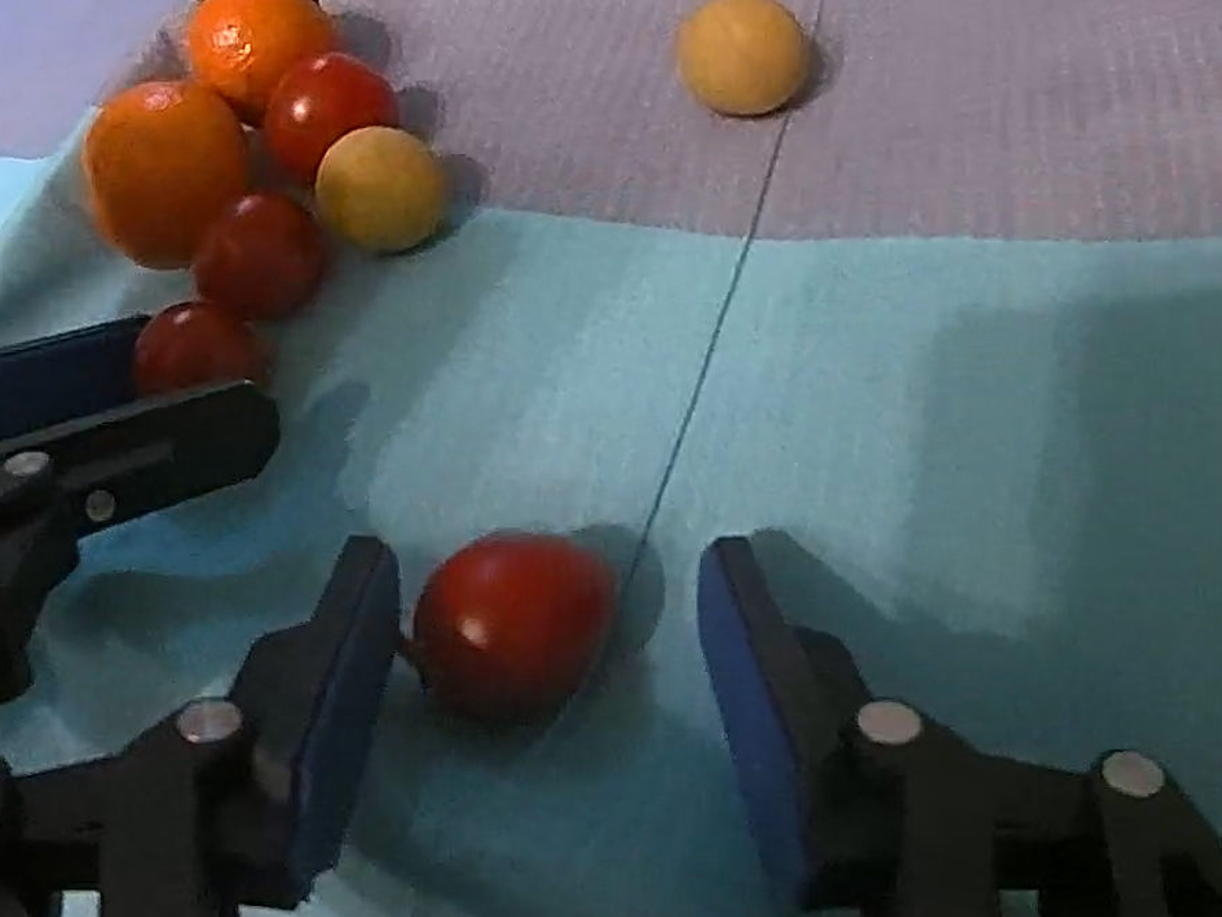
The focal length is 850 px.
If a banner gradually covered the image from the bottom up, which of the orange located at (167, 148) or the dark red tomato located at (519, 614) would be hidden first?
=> the dark red tomato
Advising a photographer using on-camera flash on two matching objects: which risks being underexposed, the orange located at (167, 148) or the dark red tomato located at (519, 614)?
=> the orange
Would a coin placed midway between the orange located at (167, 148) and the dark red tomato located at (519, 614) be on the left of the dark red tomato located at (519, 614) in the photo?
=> yes
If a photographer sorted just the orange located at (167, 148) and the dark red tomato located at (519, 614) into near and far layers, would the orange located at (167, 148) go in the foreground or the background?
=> the background
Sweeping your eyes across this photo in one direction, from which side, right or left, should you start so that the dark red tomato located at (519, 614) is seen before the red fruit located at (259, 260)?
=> right
